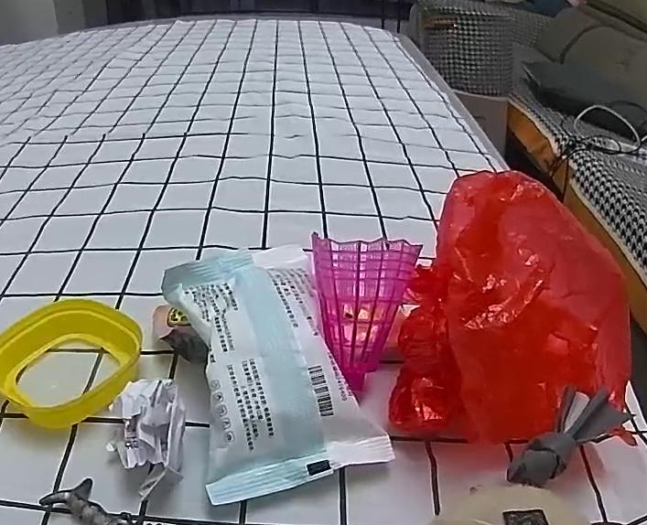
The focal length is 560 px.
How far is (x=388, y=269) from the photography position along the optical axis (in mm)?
234

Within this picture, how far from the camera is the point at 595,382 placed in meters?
0.211

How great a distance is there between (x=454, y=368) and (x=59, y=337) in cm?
19.6

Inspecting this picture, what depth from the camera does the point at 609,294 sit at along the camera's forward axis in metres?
0.201

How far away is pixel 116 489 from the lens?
0.199 m

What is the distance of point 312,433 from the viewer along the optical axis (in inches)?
8.15

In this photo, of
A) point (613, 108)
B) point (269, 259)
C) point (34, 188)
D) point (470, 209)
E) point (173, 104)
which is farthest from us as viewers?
point (613, 108)

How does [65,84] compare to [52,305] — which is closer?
[52,305]

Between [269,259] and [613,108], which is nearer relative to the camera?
[269,259]

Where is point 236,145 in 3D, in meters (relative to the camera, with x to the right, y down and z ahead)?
(-0.072, -0.103, 0.483)

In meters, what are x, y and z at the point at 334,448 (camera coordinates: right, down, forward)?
(0.005, 0.071, 0.210)

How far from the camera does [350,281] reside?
23.0cm

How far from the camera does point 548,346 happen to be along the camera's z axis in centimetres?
19.8

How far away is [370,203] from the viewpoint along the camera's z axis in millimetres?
407

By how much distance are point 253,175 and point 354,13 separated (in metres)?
3.648

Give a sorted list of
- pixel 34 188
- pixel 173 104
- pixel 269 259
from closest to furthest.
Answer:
1. pixel 269 259
2. pixel 34 188
3. pixel 173 104

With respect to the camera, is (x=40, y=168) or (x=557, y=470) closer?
(x=557, y=470)

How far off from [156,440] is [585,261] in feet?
0.567

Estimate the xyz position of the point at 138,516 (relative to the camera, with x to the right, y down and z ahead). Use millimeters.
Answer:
(-70, 97, 191)

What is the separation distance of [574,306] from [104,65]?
0.738 m

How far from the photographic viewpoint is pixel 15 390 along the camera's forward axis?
23.2cm

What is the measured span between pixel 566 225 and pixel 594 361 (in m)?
0.062

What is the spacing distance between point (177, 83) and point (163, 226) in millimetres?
352
